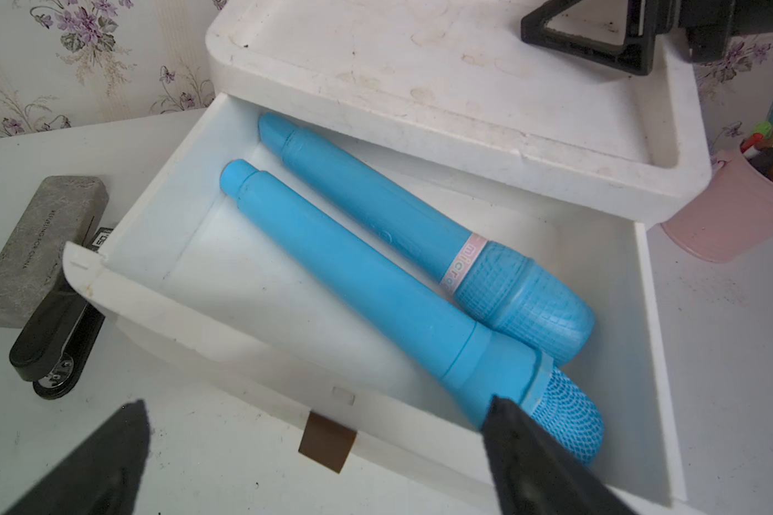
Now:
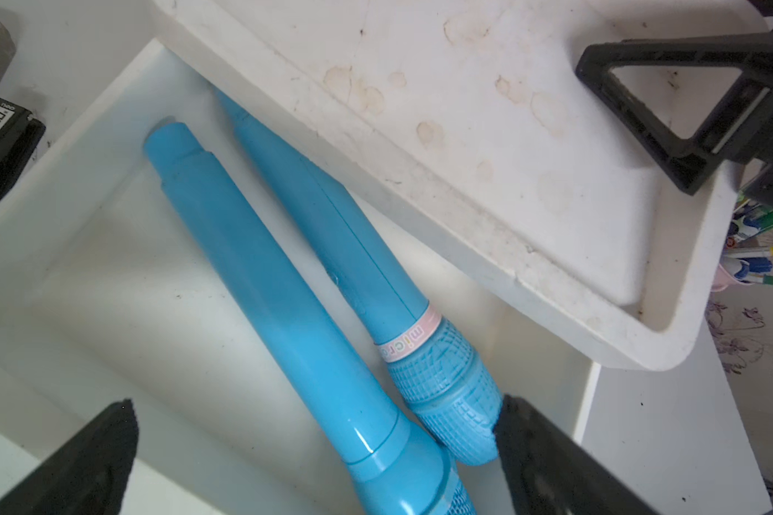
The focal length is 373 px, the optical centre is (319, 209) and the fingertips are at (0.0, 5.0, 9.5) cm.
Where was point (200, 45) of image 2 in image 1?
[250, 76]
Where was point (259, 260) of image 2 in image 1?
[321, 232]
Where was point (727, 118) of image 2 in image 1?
[636, 9]
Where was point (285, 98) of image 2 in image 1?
[311, 87]
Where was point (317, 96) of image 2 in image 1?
[333, 82]
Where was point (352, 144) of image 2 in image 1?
[364, 101]
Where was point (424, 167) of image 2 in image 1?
[421, 103]
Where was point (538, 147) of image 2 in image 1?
[511, 86]
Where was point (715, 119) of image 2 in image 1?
[630, 16]
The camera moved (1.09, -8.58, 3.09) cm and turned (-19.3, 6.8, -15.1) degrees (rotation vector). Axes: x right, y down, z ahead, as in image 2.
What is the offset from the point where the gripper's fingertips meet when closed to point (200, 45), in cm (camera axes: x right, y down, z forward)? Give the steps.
Same point in image 1: (250, 76)
Lens distortion: small
Corrected for the turn = (250, 76) rotated by (19.3, -6.8, 15.1) degrees = (249, -123)
Disparity in y = -123 - 45 = -168 px
Pixels from centre = -123 - 209 = -332 px
Depth = (focal length * move down - pixels from centre * move ahead) / disparity = (373 * (-8.58) - (-332) * 3.09) / (-168) = (-3200.34 - (-1025.88)) / (-168) = -2174.46 / (-168) = 12.9 cm
Right of the camera: about -4.1 cm
Down from the camera: about -5.3 cm
Offset = (right, down, depth) - fingertips = (-4.1, -5.3, 12.9) - (0.0, 5.0, 9.5) = (-4.1, -10.3, 3.4) cm
Would the fingertips close on that exact spot? no
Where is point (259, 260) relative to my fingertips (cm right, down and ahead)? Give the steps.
Same point in image 1: (321, 232)
Lens distortion: small
Corrected for the turn = (321, 232) rotated by (19.3, -6.8, 15.1) degrees = (287, 98)
Disparity in y = 98 - 260 = -162 px
Pixels from centre = 98 - 209 = -111 px
Depth = (focal length * move down - pixels from centre * move ahead) / disparity = (373 * (-8.58) - (-111) * 3.09) / (-162) = (-3200.34 - (-342.99)) / (-162) = -2857.35 / (-162) = 17.6 cm
Right of the camera = (x - centre x) * depth / focal length = (259 - 319) * 17.6 / 373 = -2.8 cm
Down from the camera = (y - centre y) * depth / focal length = (260 - 209) * 17.6 / 373 = 2.4 cm
Offset = (right, down, depth) - fingertips = (-2.8, 2.4, 17.6) - (0.0, 5.0, 9.5) = (-2.8, -2.6, 8.1) cm
Would the fingertips close on that exact spot? no
